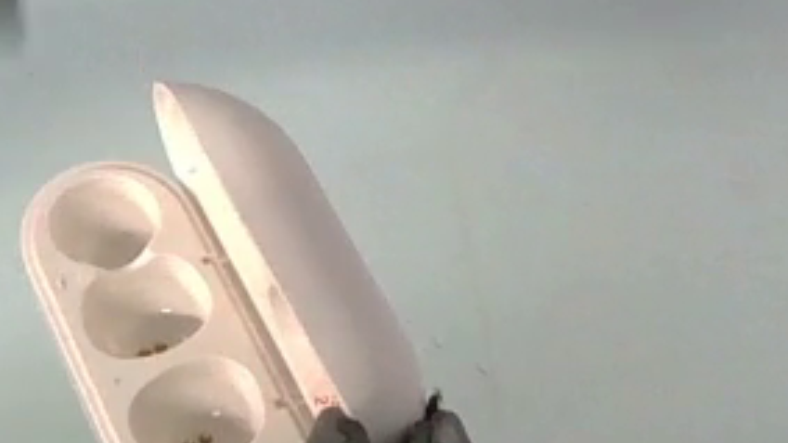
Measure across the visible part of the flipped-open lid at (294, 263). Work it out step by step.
Actual size ≈ 1.4 cm
Edges: (245, 291), (347, 234)
Size in the image = √((347 - 245)² + (291 - 234)²) = 117 px
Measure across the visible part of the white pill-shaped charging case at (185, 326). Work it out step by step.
Actual size ≈ 3.9 cm
Edges: (75, 389), (347, 236)
Size in the image = √((347 - 75)² + (389 - 236)²) = 312 px
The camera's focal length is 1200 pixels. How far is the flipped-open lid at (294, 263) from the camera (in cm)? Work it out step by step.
Distance = focal length × actual size / size in the image = 1200 × 1.4 / 117 = 14.4 cm
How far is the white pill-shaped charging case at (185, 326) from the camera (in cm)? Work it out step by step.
Distance = focal length × actual size / size in the image = 1200 × 3.9 / 312 = 15.0 cm
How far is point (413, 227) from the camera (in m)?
0.463
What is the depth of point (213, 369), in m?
0.146
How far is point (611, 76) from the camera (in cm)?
48.9
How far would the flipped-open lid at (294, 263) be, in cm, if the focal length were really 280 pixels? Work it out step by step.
Distance = focal length × actual size / size in the image = 280 × 1.4 / 117 = 3.4 cm
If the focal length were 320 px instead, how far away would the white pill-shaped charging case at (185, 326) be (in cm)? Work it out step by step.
Distance = focal length × actual size / size in the image = 320 × 3.9 / 312 = 4.0 cm
